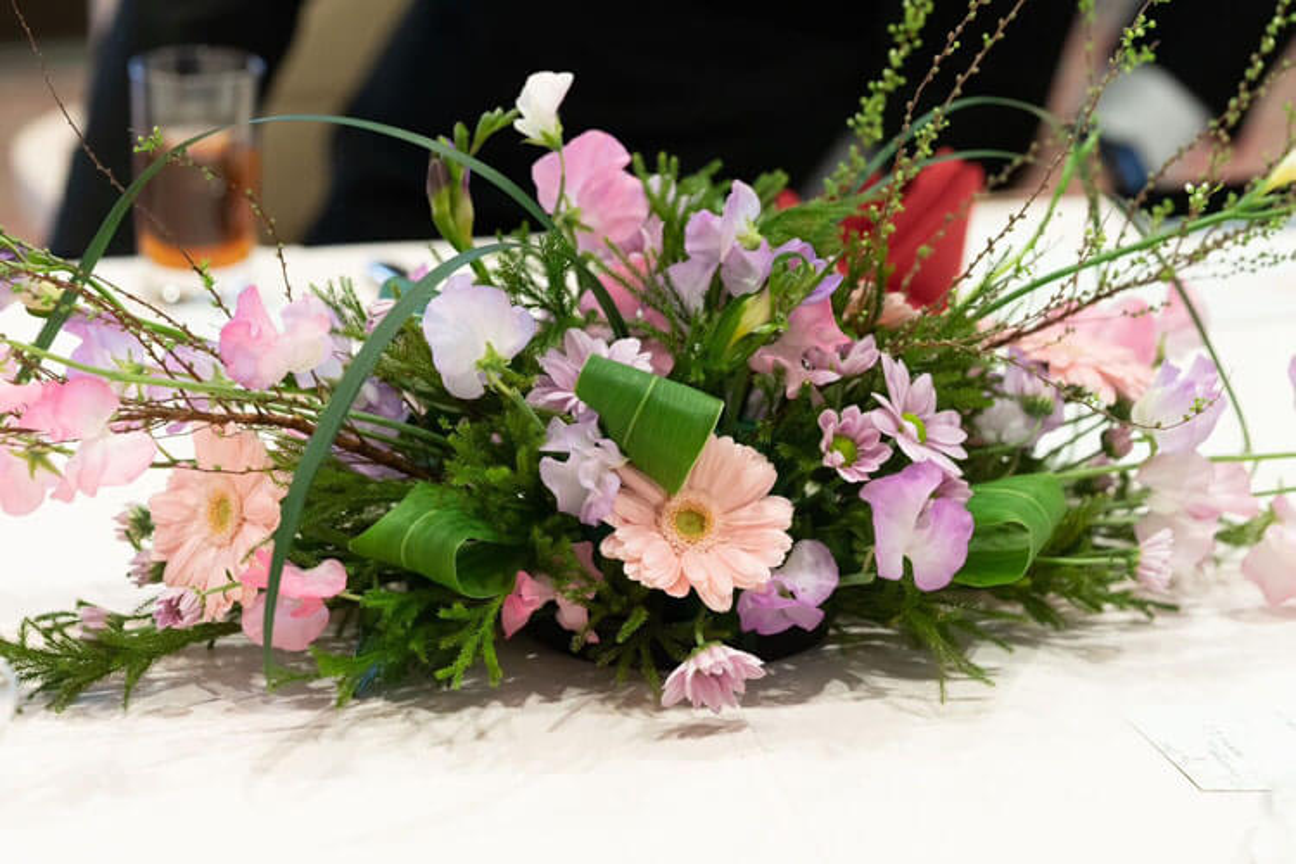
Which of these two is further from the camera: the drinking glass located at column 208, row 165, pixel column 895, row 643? The drinking glass located at column 208, row 165.
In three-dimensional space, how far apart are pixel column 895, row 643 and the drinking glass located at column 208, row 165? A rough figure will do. Around 635 millimetres.
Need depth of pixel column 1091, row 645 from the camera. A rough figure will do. Around 1056 millimetres.
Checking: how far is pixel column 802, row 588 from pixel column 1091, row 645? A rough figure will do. Around 166 millimetres.
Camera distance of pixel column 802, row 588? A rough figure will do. Around 963 millimetres.
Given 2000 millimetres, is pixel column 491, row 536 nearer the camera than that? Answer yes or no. Yes.
